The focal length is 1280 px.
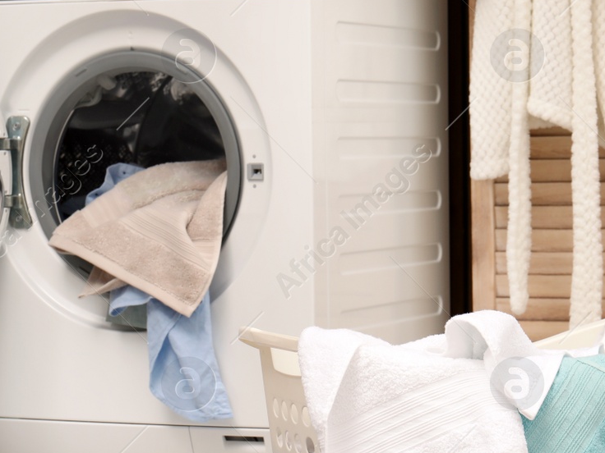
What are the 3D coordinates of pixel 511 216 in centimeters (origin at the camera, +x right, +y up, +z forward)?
(42, 2, 255)

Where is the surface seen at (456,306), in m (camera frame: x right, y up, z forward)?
(0.36, -0.19, 2.95)

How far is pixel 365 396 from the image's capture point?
5.40 ft

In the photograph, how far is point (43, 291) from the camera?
2.49 metres

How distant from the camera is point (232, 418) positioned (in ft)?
7.75

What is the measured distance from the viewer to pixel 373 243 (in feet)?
8.27

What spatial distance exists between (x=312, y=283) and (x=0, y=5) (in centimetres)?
83

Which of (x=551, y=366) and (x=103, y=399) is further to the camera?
(x=103, y=399)

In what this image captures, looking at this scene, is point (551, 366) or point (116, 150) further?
point (116, 150)

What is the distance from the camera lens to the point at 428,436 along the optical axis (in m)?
1.61

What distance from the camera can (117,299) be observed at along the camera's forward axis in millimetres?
2393

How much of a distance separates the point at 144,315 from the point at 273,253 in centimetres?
29

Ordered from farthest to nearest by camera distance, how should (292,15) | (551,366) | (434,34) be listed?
1. (434,34)
2. (292,15)
3. (551,366)

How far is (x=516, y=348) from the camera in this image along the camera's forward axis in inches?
65.6

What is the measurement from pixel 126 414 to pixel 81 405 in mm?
93

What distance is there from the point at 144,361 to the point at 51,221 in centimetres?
33

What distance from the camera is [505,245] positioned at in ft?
8.61

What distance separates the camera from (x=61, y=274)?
2478mm

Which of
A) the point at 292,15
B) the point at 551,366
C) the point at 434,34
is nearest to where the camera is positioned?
the point at 551,366

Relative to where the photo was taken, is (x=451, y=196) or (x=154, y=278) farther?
(x=451, y=196)

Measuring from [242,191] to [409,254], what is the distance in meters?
0.47

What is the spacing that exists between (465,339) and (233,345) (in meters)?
0.75

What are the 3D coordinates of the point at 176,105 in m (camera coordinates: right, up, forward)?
(-0.25, 0.24, 2.50)
